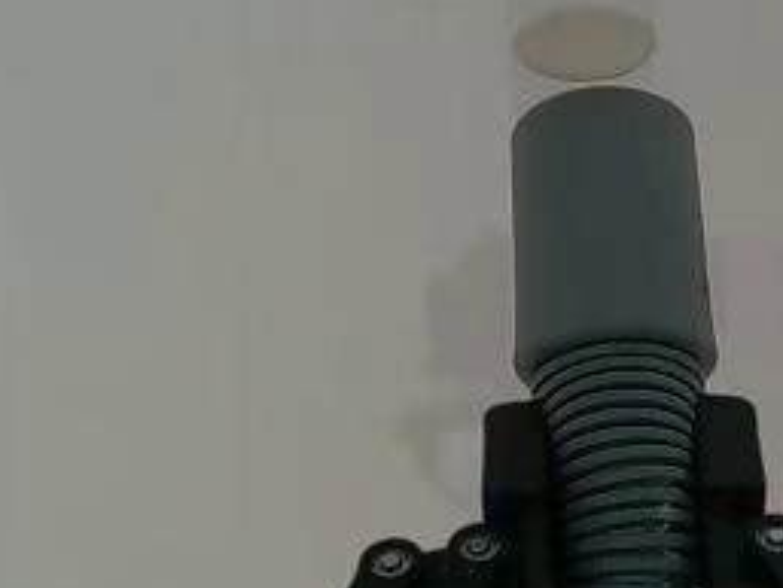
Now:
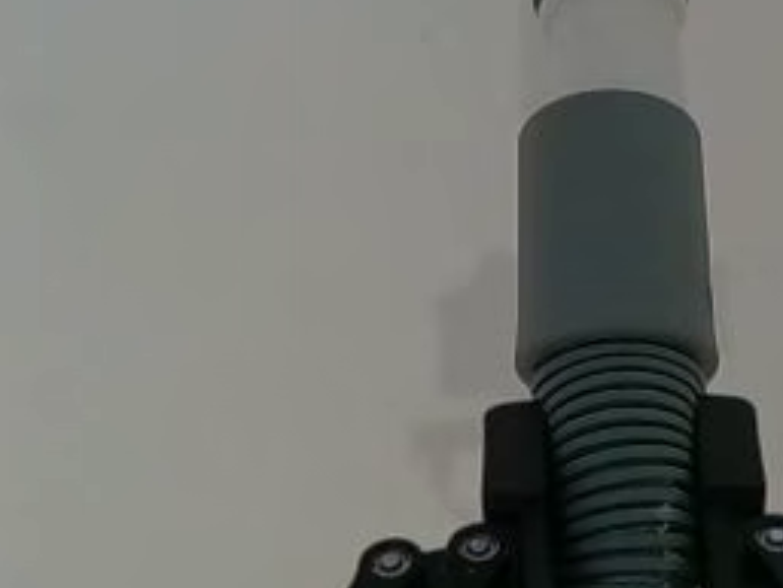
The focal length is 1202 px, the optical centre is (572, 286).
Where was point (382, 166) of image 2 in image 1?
[365, 138]
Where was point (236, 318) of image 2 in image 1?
[213, 293]
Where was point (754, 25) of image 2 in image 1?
out of view
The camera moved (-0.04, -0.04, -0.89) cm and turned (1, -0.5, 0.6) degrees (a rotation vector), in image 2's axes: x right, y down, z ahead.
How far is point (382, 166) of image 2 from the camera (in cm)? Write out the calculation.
In image 1: (365, 138)
Lens distortion: small
Without the rotation = (365, 138) rotated by (-1, 0.5, -0.6) degrees = (375, 162)
Parallax in x = 375 - 382 = -7 px, too small to triangulate
Depth by eye: about 39.3 cm
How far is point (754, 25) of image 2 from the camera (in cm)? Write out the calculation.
In image 1: out of view, so can't triangulate
Depth by eye: about 44.4 cm
